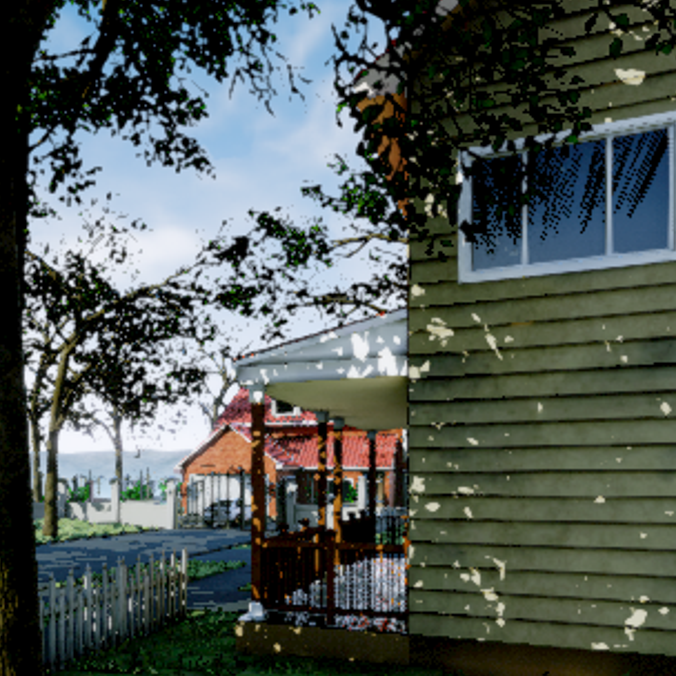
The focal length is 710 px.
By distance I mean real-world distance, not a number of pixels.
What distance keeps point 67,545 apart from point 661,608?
21.1 meters

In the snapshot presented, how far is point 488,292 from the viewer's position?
8045 millimetres

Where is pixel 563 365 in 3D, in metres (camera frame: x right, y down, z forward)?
(2.14, 0.37, 7.73)

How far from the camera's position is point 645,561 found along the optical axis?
7.20m

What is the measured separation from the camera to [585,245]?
7.99m

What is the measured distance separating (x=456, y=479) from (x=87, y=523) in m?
29.4

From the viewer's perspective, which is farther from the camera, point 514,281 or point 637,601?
point 514,281

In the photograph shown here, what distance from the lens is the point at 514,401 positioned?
306 inches

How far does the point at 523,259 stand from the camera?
8.07m

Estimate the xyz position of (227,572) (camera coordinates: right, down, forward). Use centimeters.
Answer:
(-256, 553, 1593)

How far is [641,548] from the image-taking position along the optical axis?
724cm

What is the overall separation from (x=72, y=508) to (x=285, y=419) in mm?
16333

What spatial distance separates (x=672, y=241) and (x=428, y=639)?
4.52m

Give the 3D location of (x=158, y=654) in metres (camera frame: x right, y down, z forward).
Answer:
(-2.08, 3.73, 7.65)

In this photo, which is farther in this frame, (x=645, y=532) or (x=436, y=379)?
(x=436, y=379)

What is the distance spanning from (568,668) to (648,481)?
1.97 metres

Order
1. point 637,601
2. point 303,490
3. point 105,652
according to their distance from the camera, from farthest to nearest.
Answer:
point 303,490 → point 105,652 → point 637,601

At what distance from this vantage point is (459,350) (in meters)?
7.98

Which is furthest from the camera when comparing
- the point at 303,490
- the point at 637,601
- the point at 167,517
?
the point at 303,490

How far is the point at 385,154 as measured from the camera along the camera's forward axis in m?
6.05

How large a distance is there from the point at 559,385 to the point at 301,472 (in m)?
38.3

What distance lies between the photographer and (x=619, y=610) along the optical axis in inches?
282

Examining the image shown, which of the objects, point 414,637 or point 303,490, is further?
point 303,490
